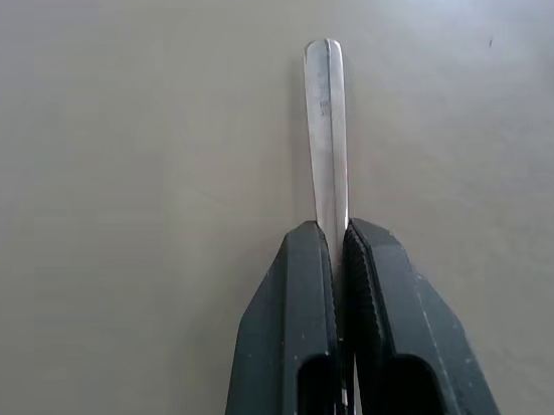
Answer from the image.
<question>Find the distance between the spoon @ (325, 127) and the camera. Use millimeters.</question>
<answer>115 millimeters, roughly.</answer>
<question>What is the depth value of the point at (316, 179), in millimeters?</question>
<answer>Maybe 106 millimeters.</answer>
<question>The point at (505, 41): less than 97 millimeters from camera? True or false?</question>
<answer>false</answer>
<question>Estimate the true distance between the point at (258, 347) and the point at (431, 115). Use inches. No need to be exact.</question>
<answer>Looks like 4 inches.</answer>
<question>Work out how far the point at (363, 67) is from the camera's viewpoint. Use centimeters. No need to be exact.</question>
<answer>Roughly 13 centimeters from the viewpoint.</answer>
